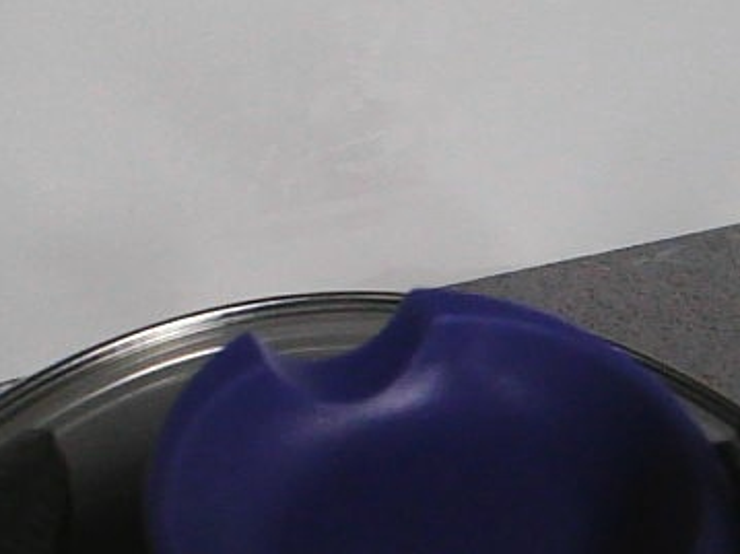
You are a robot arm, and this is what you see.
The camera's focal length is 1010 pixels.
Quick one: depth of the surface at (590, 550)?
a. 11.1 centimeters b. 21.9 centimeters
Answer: a.
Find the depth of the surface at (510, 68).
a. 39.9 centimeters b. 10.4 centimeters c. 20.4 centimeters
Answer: a.
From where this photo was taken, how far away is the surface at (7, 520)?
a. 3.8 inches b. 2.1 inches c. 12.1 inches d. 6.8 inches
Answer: a.
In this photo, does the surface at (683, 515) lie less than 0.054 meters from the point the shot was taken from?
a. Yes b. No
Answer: b.
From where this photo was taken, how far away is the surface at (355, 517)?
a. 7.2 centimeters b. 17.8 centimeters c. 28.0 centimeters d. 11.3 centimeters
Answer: d.
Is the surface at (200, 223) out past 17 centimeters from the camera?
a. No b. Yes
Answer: b.
